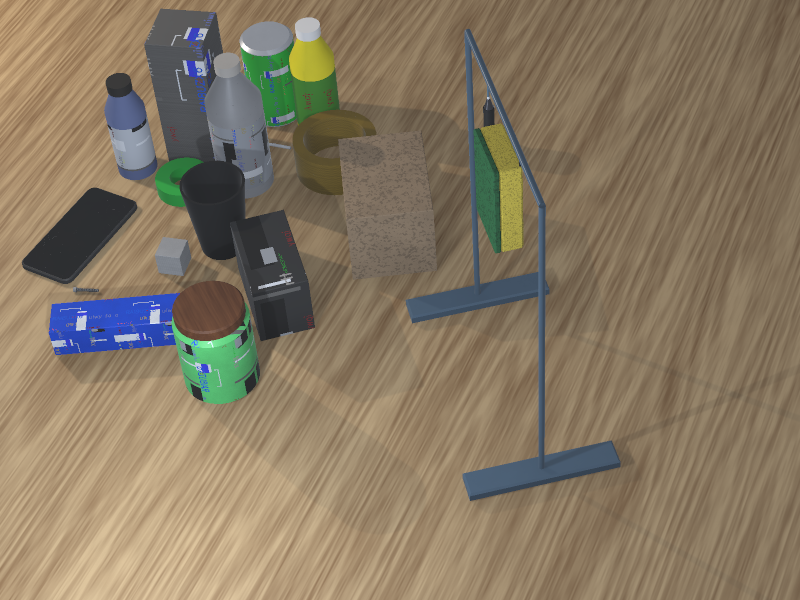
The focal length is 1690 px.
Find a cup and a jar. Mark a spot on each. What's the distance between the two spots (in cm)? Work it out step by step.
Cup: at (214, 205), depth ~ 190.4 cm
Jar: at (215, 342), depth ~ 175.8 cm
Offset in the image plane ~ 15.1 cm
Depth offset = 190.4 - 175.8 = 14.6 cm
Total distance = sqrt(offset in the image plane**2 + depth offset**2) = sqrt(15.1**2 + 14.6**2) = 21.0 cm
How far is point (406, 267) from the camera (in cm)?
194.1
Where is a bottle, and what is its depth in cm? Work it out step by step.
Location: (129, 129)
Edges: (109, 130), (147, 121)
Span in the image = sqrt((147 - 109)**2 + (130 - 121)**2) = 39 px
Physical span ~ 4.7 cm
Distance from the camera = focal length * physical span / span in the image = 1690 * 4.7 / 39 = 203.7 cm
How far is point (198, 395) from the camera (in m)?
1.82
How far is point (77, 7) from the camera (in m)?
2.34
